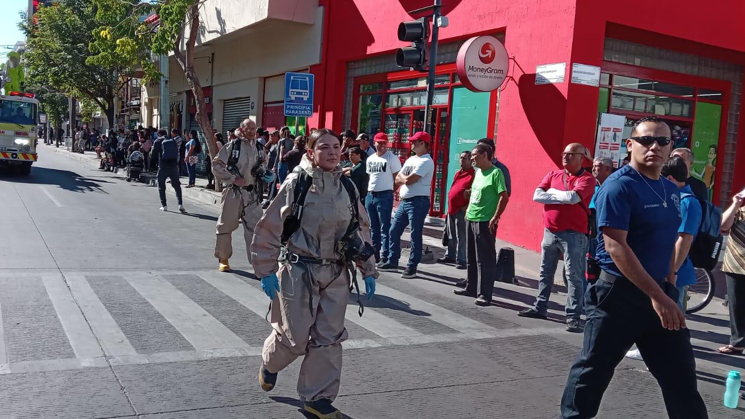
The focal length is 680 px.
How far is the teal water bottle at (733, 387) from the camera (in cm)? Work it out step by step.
Opposite edges: (734, 369), (730, 408)
Actual size: about 25.8 cm
Size in pixels = sqrt((734 - 730)^2 + (408 - 369)^2) = 39 px
Distance = focal length * actual size / size in pixels = 680 * 25.8 / 39 = 449.8 cm
